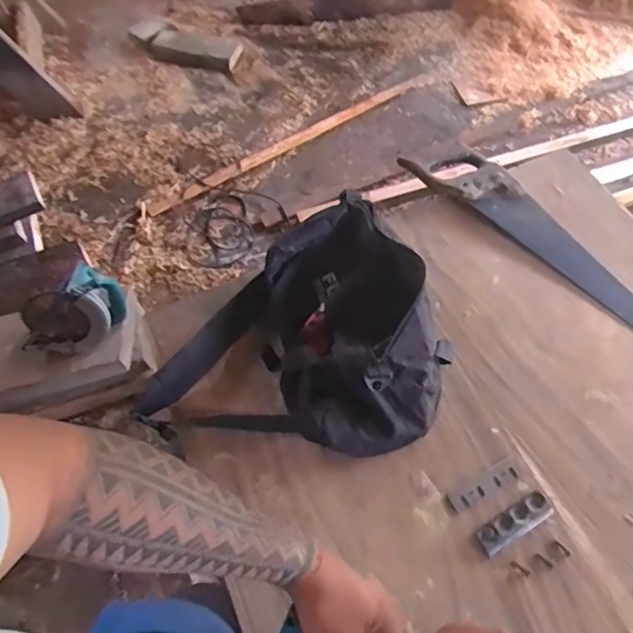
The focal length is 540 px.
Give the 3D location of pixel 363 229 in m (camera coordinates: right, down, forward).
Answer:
(0.074, -0.137, 0.841)

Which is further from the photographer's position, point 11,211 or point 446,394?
point 11,211

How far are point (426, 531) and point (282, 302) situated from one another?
0.384 metres

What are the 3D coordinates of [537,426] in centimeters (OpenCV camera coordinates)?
(31.8, 15.8, 77.1)

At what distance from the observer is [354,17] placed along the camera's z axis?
2529 mm

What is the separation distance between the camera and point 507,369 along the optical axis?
82.0 centimetres

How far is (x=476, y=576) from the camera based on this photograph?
68.0cm

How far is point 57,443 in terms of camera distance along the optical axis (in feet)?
1.425

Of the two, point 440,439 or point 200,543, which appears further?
point 440,439

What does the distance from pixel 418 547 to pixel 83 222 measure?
1.642 m

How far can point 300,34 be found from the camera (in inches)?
94.09

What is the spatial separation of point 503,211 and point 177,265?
1.197 m

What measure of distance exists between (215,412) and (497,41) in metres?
2.109

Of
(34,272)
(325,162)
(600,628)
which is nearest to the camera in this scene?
(600,628)

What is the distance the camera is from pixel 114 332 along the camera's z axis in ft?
4.742

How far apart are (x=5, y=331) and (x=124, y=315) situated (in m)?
0.304

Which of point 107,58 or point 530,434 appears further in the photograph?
point 107,58

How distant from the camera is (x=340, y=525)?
73.2 centimetres

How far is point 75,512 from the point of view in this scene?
0.427 metres

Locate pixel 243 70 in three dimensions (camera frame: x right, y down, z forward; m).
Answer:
(-0.299, -1.013, 2.214)

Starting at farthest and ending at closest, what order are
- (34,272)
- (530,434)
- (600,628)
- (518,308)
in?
(34,272) > (518,308) > (530,434) > (600,628)

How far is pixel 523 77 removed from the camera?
2172 mm

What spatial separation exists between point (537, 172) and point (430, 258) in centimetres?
28.0
